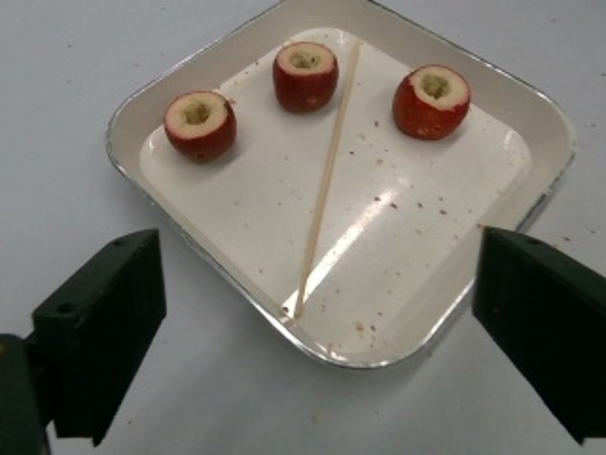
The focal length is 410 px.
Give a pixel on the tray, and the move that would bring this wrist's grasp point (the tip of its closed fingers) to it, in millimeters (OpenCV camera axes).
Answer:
(158, 90), offset (-65, -68, 62)

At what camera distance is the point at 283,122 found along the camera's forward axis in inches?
7.37

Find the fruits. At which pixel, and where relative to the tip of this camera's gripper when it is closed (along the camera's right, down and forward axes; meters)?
[199, 122], offset (-0.046, -0.052, 0.059)

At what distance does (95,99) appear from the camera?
19.3cm

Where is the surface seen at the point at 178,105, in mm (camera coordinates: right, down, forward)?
(-51, -50, 166)

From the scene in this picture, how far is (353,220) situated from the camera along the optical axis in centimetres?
16.4

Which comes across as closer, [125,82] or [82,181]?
[82,181]

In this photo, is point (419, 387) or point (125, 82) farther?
point (125, 82)

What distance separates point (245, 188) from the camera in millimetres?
169

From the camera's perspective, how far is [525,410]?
137mm

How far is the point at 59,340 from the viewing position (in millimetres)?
61

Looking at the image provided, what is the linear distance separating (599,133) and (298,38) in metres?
0.151

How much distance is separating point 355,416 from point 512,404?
0.051 m

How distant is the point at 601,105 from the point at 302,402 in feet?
0.651

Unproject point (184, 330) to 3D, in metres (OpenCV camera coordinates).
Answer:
(-0.042, 0.036, 0.142)

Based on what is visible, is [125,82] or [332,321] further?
[125,82]

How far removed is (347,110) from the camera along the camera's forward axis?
192 mm

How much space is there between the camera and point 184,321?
0.472ft

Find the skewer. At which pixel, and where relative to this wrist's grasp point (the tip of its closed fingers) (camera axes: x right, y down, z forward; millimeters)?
(328, 179), offset (9, -28, 59)

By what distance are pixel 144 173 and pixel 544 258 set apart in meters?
0.147
